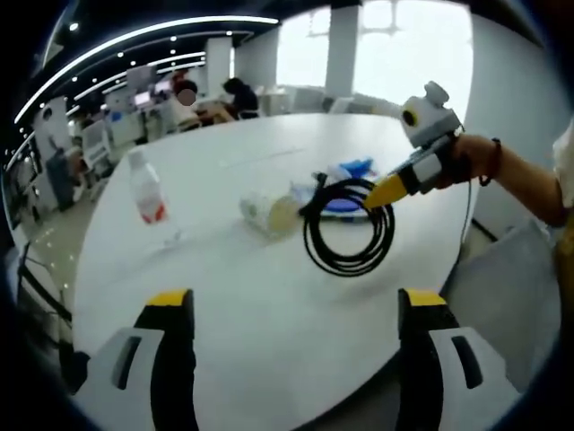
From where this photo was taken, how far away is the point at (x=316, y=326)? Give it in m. about 0.199 m
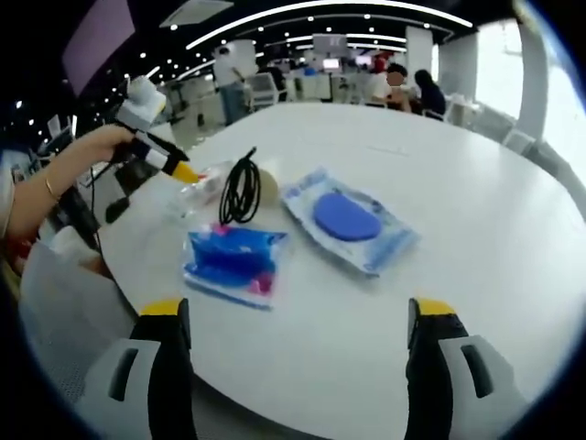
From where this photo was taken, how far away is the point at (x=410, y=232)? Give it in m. about 0.221 m
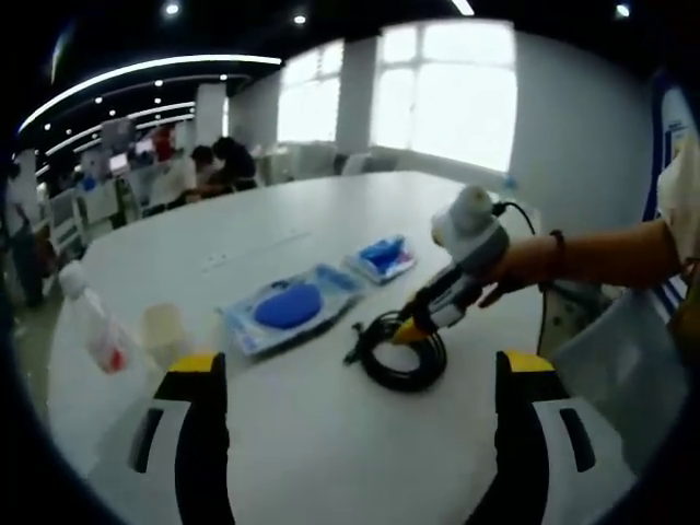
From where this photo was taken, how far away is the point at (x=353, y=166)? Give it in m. about 1.470 m
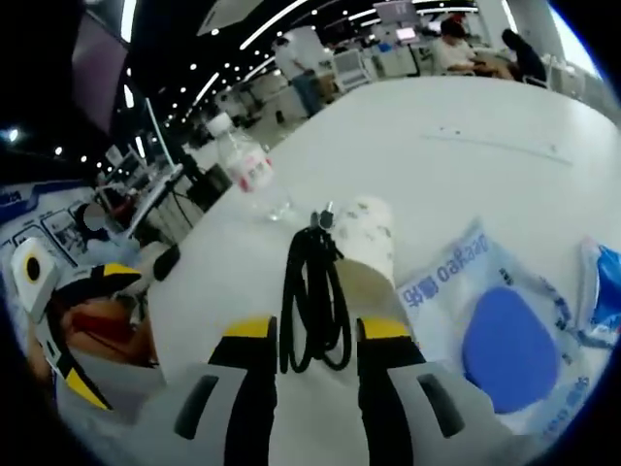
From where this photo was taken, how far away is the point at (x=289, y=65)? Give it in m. about 2.461 m
